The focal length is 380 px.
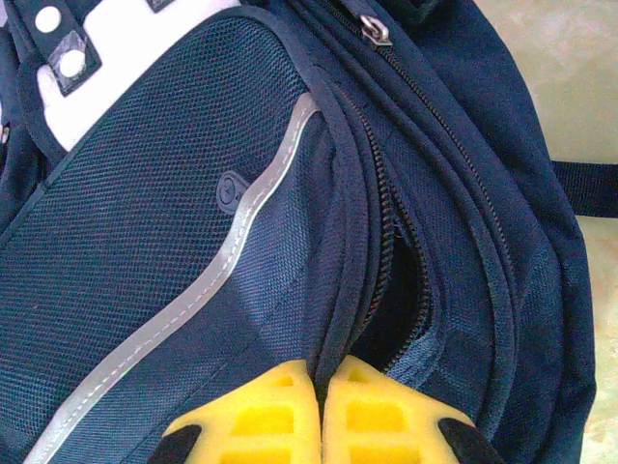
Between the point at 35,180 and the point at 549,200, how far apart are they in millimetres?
235

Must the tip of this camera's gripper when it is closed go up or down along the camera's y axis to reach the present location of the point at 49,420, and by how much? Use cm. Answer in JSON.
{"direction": "down", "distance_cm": 3.8}

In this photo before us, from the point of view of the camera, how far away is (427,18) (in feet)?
0.529

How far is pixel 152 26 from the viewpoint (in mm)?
163

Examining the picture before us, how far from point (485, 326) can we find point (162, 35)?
0.558 feet

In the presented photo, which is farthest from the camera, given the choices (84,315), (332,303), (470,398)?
(84,315)

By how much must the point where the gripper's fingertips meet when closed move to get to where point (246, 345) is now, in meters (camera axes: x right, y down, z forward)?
(-0.023, 0.001, 0.031)

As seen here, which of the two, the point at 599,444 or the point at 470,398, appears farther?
the point at 599,444

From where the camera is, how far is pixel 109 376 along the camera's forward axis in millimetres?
141

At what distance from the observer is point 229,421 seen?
0.065 meters

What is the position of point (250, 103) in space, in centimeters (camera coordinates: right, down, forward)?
(-2.1, -4.4, 12.9)

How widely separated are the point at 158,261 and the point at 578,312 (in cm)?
16.6

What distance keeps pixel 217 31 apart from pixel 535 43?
6.31 inches

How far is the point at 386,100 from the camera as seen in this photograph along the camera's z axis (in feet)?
0.418

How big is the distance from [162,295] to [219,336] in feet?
0.089

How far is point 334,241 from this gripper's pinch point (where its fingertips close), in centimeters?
3.5

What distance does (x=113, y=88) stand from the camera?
16.7 centimetres

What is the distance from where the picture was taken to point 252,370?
0.123 meters

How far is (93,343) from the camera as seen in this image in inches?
5.69

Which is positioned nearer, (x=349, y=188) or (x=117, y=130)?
(x=349, y=188)

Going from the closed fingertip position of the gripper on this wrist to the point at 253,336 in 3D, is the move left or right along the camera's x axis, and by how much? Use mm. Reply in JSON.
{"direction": "left", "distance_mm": 21}

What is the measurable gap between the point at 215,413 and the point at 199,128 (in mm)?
102

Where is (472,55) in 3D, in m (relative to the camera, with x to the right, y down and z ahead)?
(0.069, -0.076, 0.161)

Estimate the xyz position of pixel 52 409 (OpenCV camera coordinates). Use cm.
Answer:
(-10.2, 7.0, 14.7)

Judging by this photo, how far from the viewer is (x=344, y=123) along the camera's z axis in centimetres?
10.4

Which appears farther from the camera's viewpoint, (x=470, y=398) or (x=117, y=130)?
(x=117, y=130)

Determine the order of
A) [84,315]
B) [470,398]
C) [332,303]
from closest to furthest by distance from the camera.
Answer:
[332,303]
[470,398]
[84,315]
